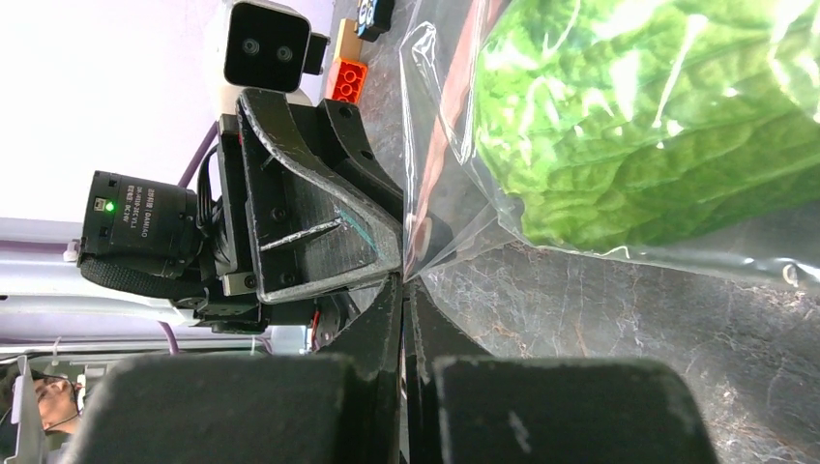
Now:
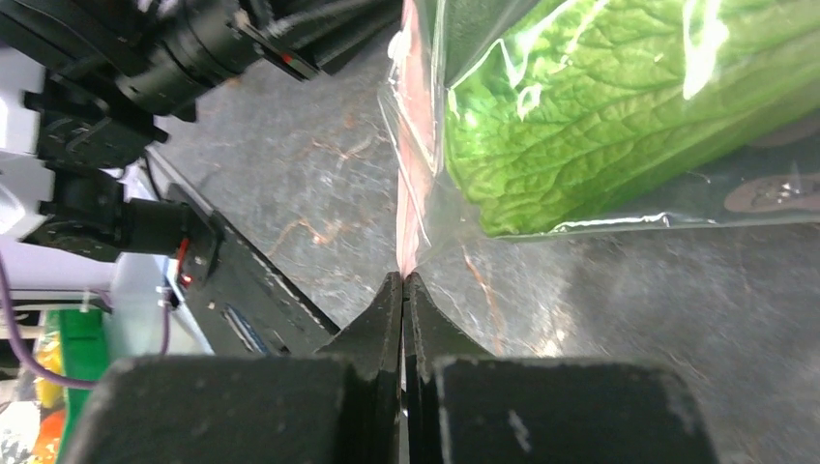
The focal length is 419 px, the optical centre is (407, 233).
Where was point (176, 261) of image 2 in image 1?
[311, 329]
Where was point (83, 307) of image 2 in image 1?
[252, 352]
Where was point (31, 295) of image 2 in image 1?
[214, 344]
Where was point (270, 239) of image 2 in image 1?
hidden
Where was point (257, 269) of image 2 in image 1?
hidden
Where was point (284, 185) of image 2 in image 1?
hidden
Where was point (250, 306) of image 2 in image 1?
hidden
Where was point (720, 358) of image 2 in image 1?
out of view
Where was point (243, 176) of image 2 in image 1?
hidden
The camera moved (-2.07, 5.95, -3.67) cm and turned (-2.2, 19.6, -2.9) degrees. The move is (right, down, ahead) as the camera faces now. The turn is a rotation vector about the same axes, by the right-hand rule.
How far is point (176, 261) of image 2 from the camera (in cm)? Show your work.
Same point in image 1: (311, 329)
Lens distortion: small
Corrected for the turn = (311, 329) rotated by (2.2, -19.6, 2.9) degrees = (136, 316)
Disparity in y = 316 - 261 = 55 px
Pixels from centre = 316 - 233 = 83 px
Depth = (focal length * move down - pixels from centre * move ahead) / disparity = (419 * 5.95 - 83 * (-3.67)) / 55 = (2493.05 - (-304.61)) / 55 = 2797.66 / 55 = 50.9 cm
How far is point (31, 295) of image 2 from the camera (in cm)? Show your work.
Same point in image 1: (214, 344)
Lens distortion: small
Corrected for the turn = (214, 344) rotated by (2.2, -19.6, 2.9) degrees = (-6, 338)
Disparity in y = 338 - 295 = 43 px
Pixels from centre = 338 - 233 = 105 px
Depth = (focal length * move down - pixels from centre * move ahead) / disparity = (419 * 5.95 - 105 * (-3.67)) / 43 = (2493.05 - (-385.35)) / 43 = 2878.4 / 43 = 66.9 cm
